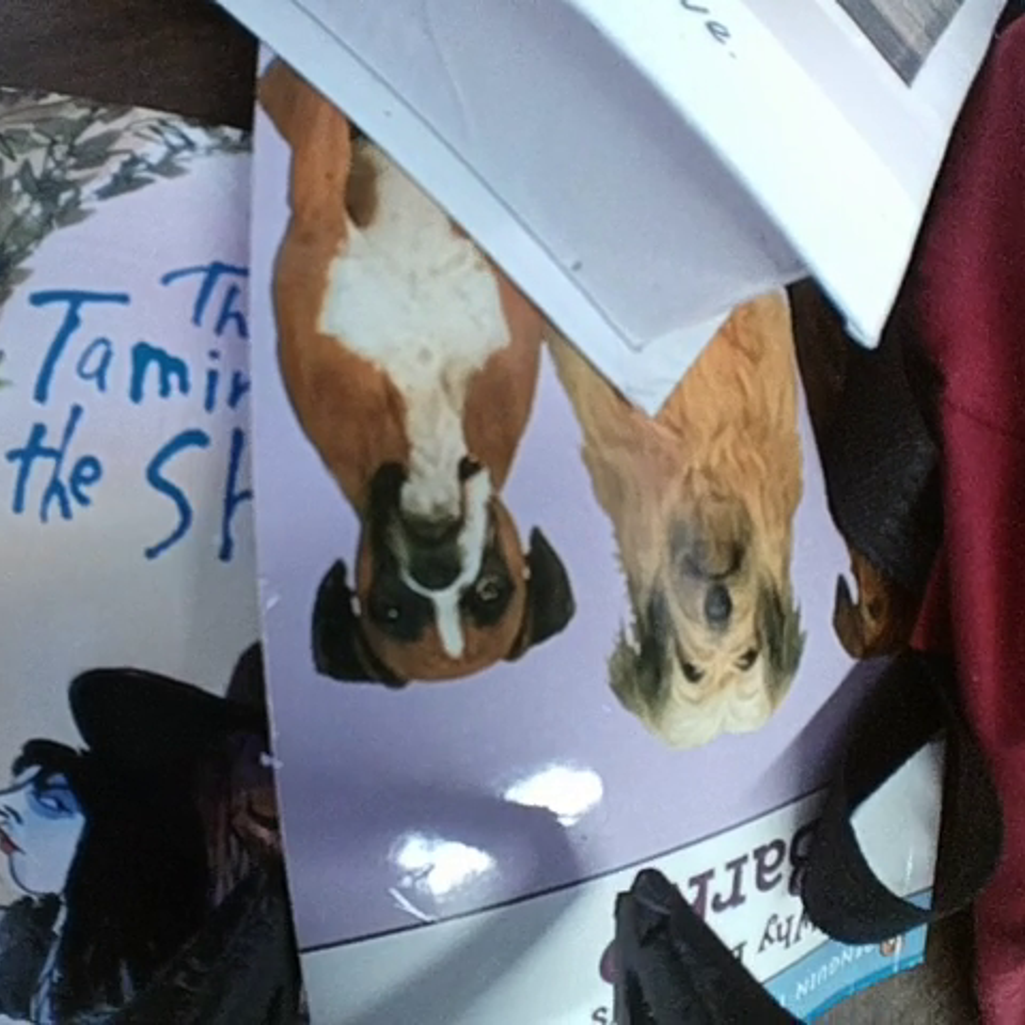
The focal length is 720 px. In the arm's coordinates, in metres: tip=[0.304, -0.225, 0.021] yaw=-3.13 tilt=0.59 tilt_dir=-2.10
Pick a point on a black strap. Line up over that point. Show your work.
Black strap: at (912, 705)
Spot straight below the gripper: (451, 900)
Offset right in the picture ≈ 0.097 m
Offset up in the picture ≈ 0.020 m
Picture right, in the arm's axes = (cos(yaw), sin(yaw)) = (cos(-3.13), sin(-3.13)) = (-1.000, -0.012)
Picture up, in the arm's axes = (-sin(yaw), cos(yaw)) = (0.012, -1.000)
Move = offset right * picture right + offset up * picture up = 0.097 * (-1.000, -0.012) + 0.020 * (0.012, -1.000) = (-0.097, -0.021) m
Target = tip + move = (0.304, -0.225) + (-0.097, -0.021) = (0.207, -0.246) m
Distance to move = sqrt((-0.097)^2 + (-0.021)^2) = 0.099 m
Lined up to begin with (within 0.02 m)? 0.099 >= 0.02, so no
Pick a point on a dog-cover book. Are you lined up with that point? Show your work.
Dog-cover book: at (566, 624)
Spot straight below the gripper: (451, 900)
Offset right in the picture ≈ 0.017 m
Offset up in the picture ≈ 0.040 m
Picture right, in the arm's axes = (cos(yaw), sin(yaw)) = (cos(-3.13), sin(-3.13)) = (-1.000, -0.012)
Picture up, in the arm's axes = (-sin(yaw), cos(yaw)) = (0.012, -1.000)
Move = offset right * picture right + offset up * picture up = 0.017 * (-1.000, -0.012) + 0.040 * (0.012, -1.000) = (-0.017, -0.040) m
Target = tip + move = (0.304, -0.225) + (-0.017, -0.040) = (0.287, -0.265) m
Distance to move = sqrt((-0.017)^2 + (-0.040)^2) = 0.043 m
Lined up (within 0.02 m)? 0.043 >= 0.02, so no
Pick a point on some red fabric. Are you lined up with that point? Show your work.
Red fabric: at (1013, 492)
Spot straight below the gripper: (451, 900)
Offset right in the picture ≈ 0.099 m
Offset up in the picture ≈ 0.062 m
Picture right, in the arm's axes = (cos(yaw), sin(yaw)) = (cos(-3.13), sin(-3.13)) = (-1.000, -0.012)
Picture up, in the arm's axes = (-sin(yaw), cos(yaw)) = (0.012, -1.000)
Move = offset right * picture right + offset up * picture up = 0.099 * (-1.000, -0.012) + 0.062 * (0.012, -1.000) = (-0.098, -0.063) m
Target = tip + move = (0.304, -0.225) + (-0.098, -0.063) = (0.206, -0.288) m
Distance to move = sqrt((-0.098)^2 + (-0.063)^2) = 0.117 m
Lined up (within 0.02 m)? 0.117 >= 0.02, so no
